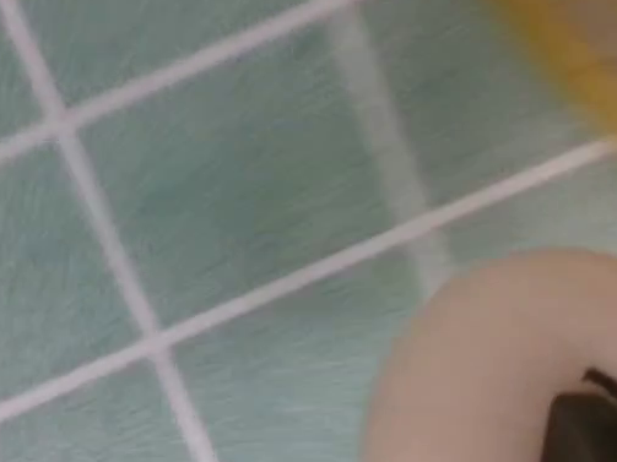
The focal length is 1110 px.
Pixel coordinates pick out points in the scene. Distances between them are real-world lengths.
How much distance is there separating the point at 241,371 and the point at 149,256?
2.6 centimetres

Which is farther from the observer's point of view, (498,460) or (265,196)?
(265,196)

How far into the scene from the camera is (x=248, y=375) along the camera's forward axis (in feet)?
0.627

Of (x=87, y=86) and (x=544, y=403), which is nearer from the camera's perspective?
(x=544, y=403)

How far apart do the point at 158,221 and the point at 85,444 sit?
4.1 centimetres

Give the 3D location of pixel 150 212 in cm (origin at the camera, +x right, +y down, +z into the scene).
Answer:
(-2.7, -0.3, 18.4)

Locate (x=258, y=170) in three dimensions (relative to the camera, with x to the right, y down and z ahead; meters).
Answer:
(-0.008, -0.010, 0.186)

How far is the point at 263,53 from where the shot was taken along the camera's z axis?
182mm

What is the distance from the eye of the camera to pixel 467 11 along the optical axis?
186mm

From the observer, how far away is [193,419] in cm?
19.1

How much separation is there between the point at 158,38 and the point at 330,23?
2.8 cm

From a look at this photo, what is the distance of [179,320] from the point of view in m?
0.188

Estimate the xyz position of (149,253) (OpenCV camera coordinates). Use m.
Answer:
(-0.027, 0.004, 0.185)

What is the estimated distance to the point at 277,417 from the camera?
7.60 inches

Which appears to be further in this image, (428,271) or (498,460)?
(428,271)

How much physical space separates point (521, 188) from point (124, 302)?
0.070 metres

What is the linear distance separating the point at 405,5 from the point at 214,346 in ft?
0.215

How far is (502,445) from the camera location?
0.117 meters

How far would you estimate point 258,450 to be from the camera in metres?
0.194

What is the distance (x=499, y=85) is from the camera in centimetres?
18.8
